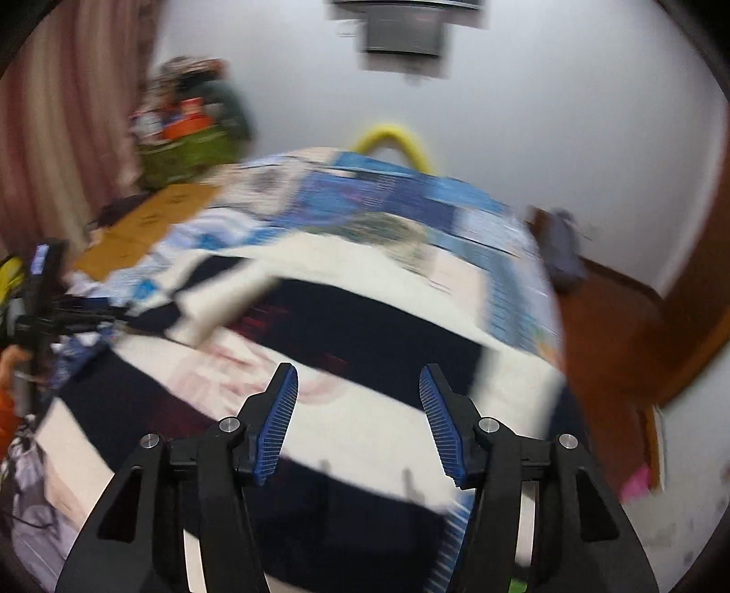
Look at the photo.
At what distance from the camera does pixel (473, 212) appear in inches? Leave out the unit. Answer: 23.9
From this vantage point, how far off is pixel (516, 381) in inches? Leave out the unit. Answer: 9.7
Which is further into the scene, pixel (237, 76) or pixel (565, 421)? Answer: pixel (237, 76)
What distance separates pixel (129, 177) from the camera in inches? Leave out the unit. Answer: 47.7
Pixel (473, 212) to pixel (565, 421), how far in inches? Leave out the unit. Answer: 20.7
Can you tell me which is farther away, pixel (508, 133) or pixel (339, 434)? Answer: pixel (508, 133)
